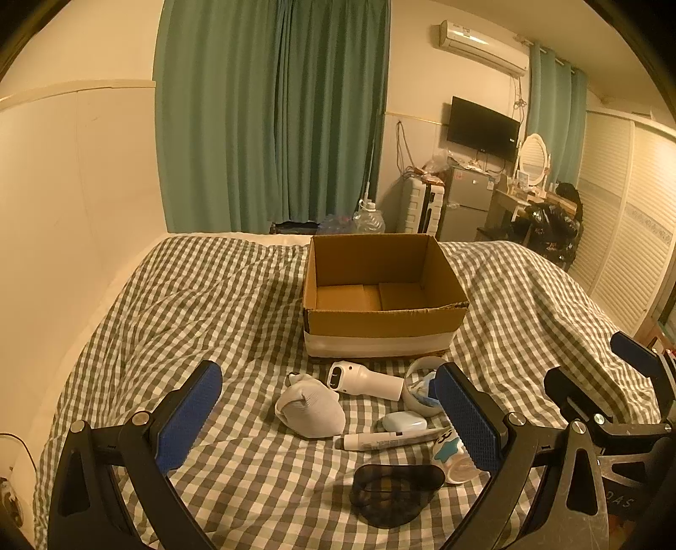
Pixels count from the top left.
Comparing the spot at (330, 201) and the spot at (373, 370), the more distant object is the spot at (330, 201).
For the spot at (353, 159) versus the spot at (178, 198), closer to the camera is the spot at (178, 198).
The distance from the camera to the spot at (281, 392) is 31 cm.
The estimated depth of the spot at (230, 444) from the camera is 20 cm.
The camera sees the spot at (338, 116) at a depth of 187 cm.
